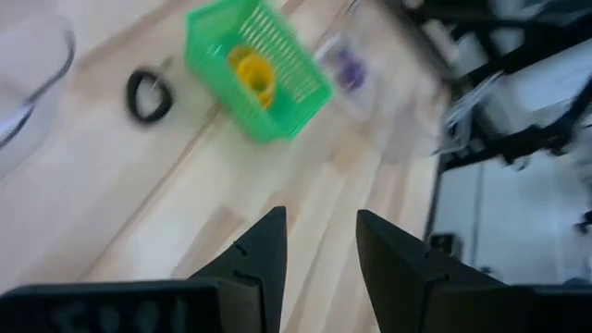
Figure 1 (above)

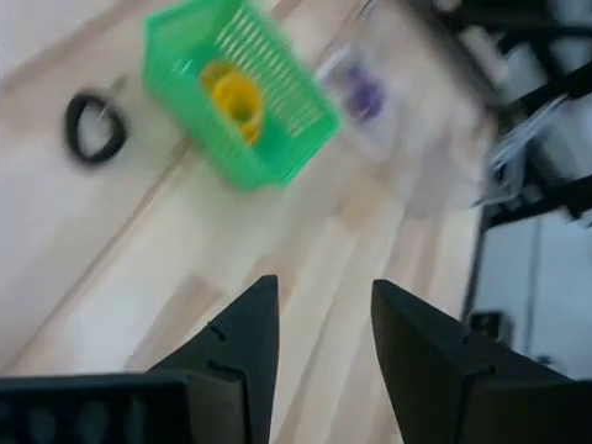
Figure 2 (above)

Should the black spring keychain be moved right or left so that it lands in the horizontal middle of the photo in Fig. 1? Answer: Right.
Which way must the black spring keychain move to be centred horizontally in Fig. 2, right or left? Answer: Right.
